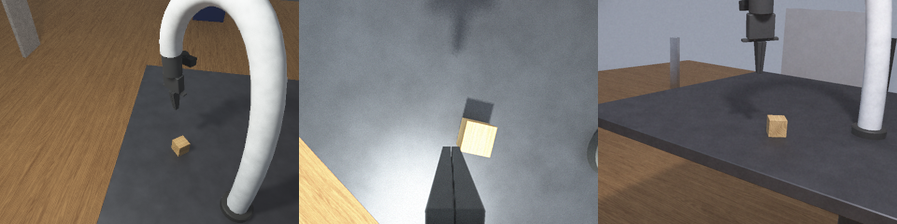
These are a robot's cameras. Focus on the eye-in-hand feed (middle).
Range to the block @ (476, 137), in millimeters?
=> 256 mm
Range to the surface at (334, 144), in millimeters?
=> 282 mm
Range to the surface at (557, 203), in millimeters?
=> 323 mm
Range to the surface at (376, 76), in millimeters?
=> 281 mm
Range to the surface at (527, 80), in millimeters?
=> 303 mm
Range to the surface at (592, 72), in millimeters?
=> 312 mm
